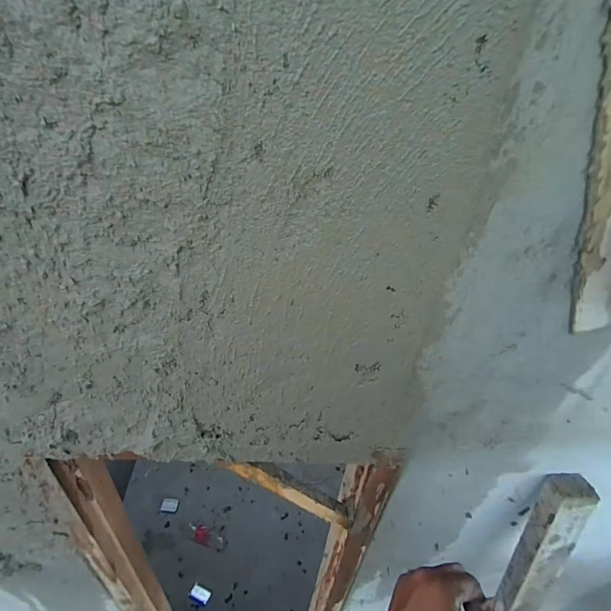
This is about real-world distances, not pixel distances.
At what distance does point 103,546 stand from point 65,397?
49.8 centimetres

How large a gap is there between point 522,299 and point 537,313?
29 millimetres

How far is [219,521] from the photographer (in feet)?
7.599

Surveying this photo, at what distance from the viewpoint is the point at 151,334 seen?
0.416 metres

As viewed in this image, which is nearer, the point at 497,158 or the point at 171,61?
the point at 171,61

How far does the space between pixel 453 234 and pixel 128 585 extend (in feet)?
3.558

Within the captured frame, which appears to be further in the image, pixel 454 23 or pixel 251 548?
pixel 251 548

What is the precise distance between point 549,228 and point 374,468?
0.424 metres

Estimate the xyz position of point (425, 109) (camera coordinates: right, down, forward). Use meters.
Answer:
(0.090, -0.147, 0.290)

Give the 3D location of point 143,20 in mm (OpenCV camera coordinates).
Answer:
(-105, -184, 250)

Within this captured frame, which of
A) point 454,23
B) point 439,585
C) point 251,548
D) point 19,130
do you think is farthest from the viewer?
point 251,548

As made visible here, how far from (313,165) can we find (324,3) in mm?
104

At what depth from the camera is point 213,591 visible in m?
2.061

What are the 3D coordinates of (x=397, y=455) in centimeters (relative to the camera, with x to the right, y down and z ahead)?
(13.8, 22.6, 58.4)

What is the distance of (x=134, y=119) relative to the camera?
0.932 ft

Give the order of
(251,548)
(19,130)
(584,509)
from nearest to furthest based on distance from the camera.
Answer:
(19,130)
(584,509)
(251,548)

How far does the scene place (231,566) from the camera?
2164 millimetres

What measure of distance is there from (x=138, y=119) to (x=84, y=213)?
0.099 meters

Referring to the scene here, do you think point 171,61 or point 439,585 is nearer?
point 171,61

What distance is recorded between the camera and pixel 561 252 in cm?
36.6

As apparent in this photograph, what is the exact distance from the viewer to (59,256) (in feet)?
1.172

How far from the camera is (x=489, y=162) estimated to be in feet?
1.038

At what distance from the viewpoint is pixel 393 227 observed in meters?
0.349
